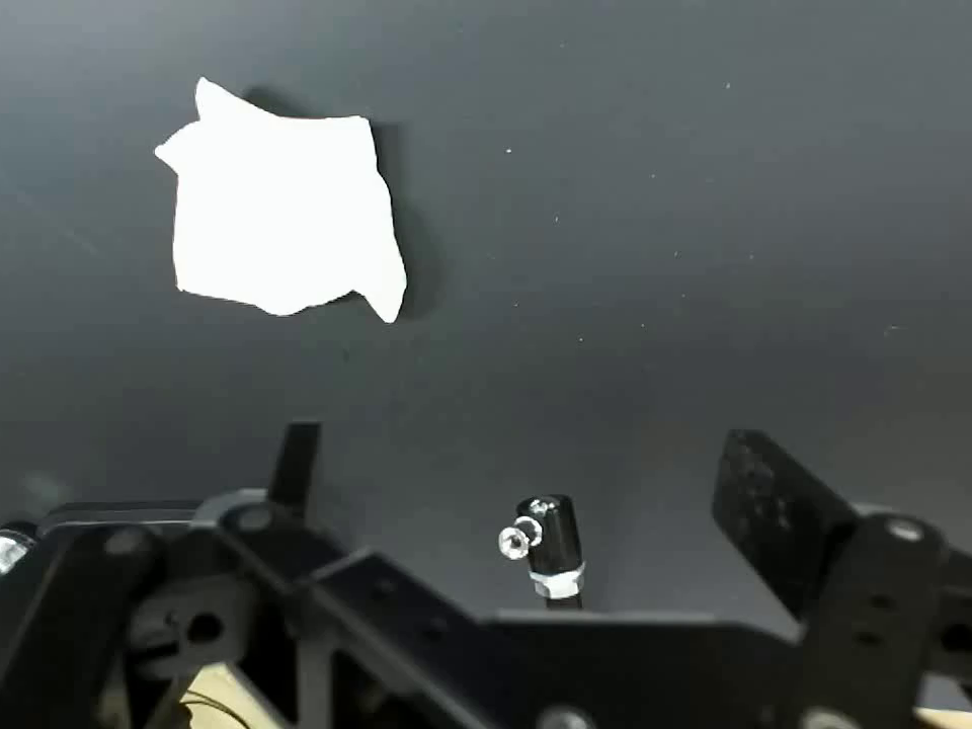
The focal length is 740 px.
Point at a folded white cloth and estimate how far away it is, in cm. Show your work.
Pixel: (286, 213)
Opposite edges: (177, 181), (395, 235)
Span in pixels = sqrt((395 - 177)^2 + (235 - 181)^2) = 225 px
Physical span: about 18.5 cm
Distance = focal length * physical span / span in pixels = 740 * 18.5 / 225 = 60.8 cm
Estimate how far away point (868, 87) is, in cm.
46.3
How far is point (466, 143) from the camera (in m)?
0.537
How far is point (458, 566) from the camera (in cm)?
68.6
